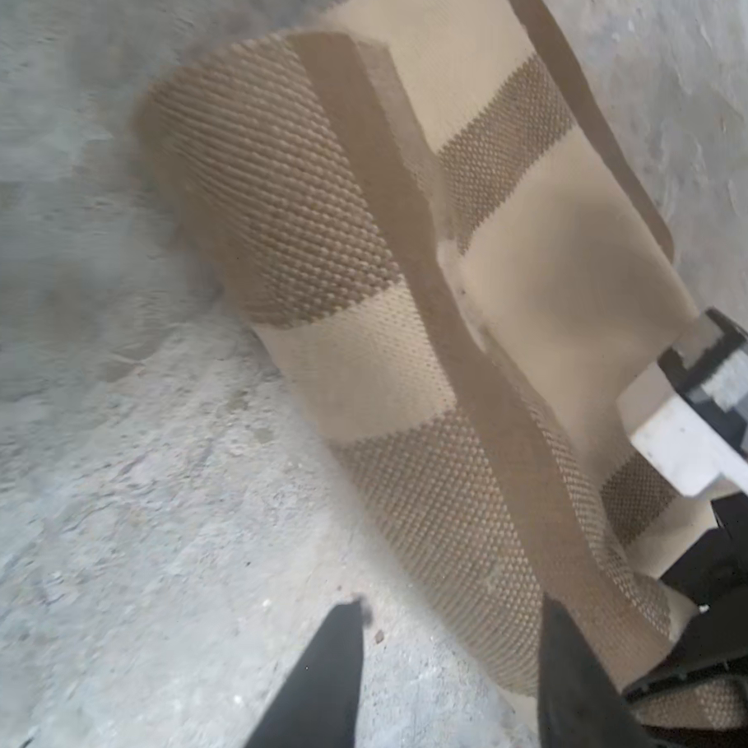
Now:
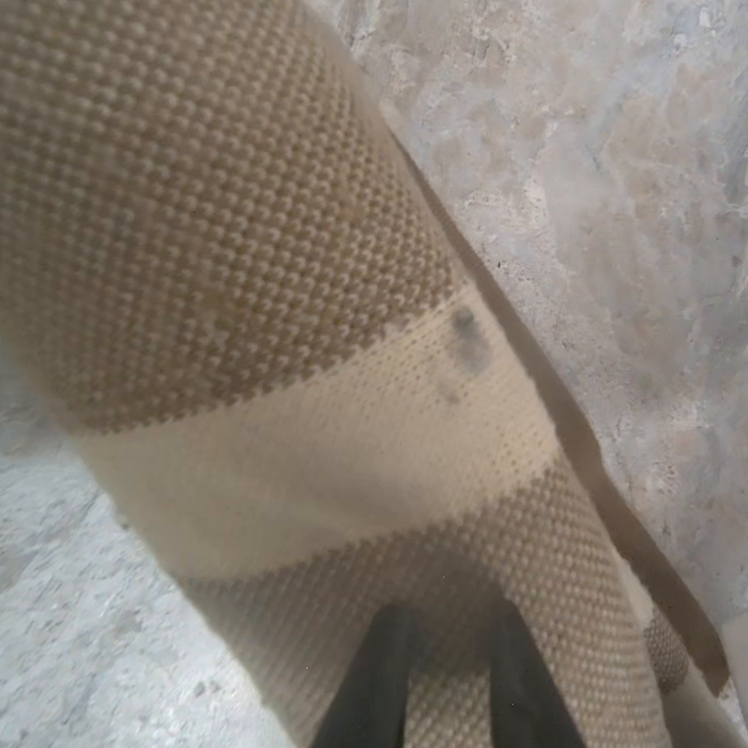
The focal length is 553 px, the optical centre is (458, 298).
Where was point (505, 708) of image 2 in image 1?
on the gripper
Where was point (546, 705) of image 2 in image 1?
on the gripper
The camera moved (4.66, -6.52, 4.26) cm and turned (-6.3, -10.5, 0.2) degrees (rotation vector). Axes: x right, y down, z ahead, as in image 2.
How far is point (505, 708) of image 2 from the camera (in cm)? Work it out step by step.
Match in image 1: it moves with the camera, so can't triangulate
Estimated depth ≈ 6.8 cm
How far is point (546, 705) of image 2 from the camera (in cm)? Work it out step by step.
Match in image 1: it moves with the camera, so can't triangulate
Estimated depth ≈ 6.8 cm
